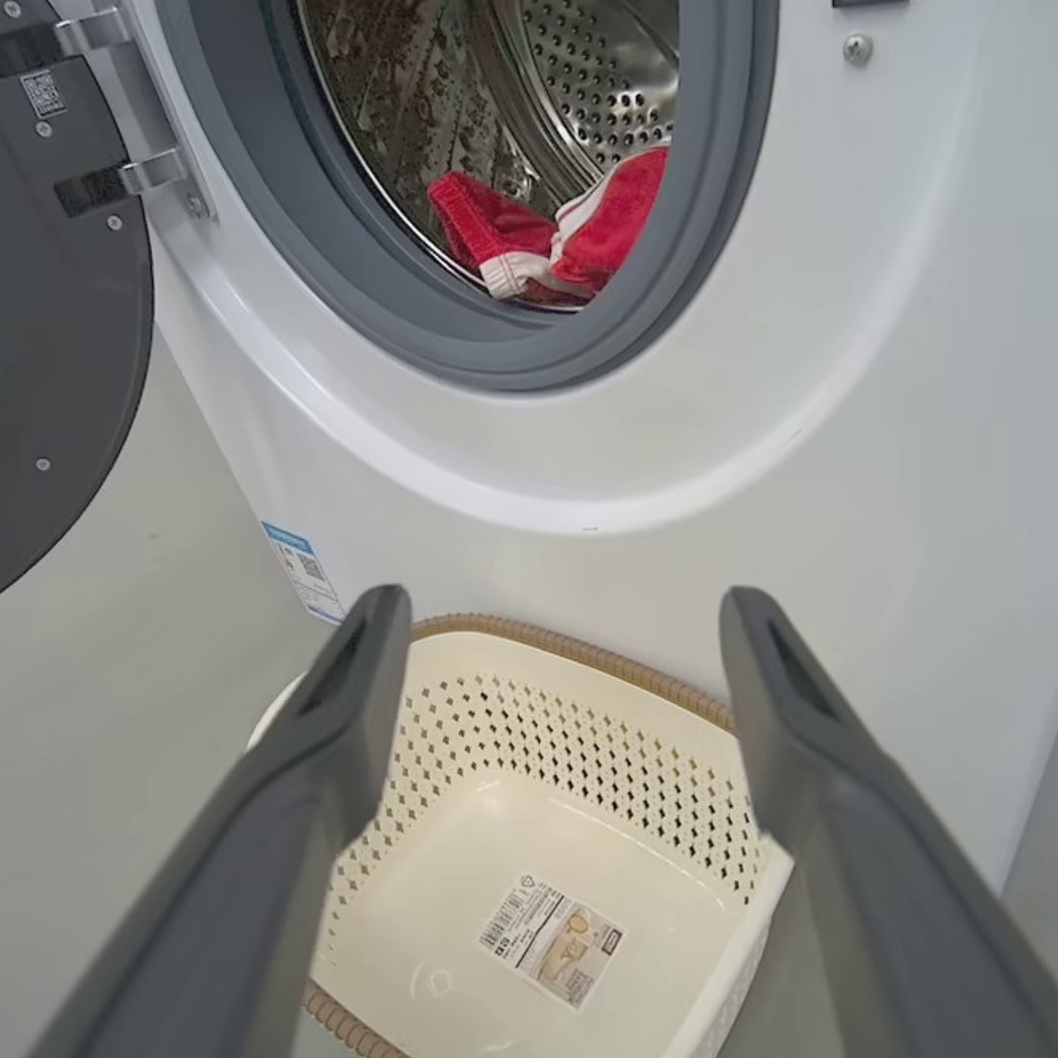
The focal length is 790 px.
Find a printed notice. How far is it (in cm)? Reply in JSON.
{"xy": [550, 935], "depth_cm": 49.4}
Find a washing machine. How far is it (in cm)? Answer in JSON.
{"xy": [32, 373], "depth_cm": 45.3}
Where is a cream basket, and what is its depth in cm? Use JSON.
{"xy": [564, 788], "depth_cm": 56.5}
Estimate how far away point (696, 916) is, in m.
0.48
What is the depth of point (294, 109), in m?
0.48
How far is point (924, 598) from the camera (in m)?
0.32
